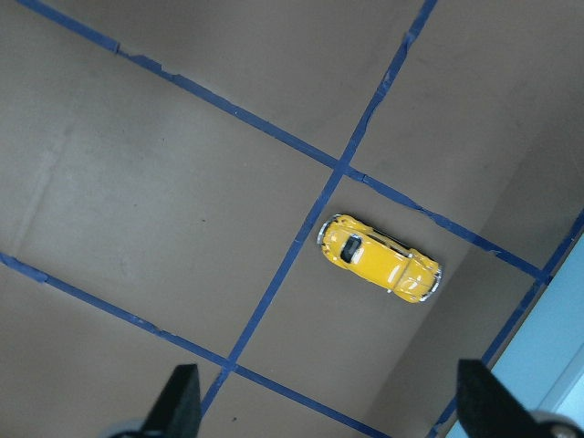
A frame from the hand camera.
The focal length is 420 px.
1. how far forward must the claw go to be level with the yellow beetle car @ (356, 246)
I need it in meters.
I'd say 0.251 m.
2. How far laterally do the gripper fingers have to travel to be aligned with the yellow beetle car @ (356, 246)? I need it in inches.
Roughly 1.9 in to the right.
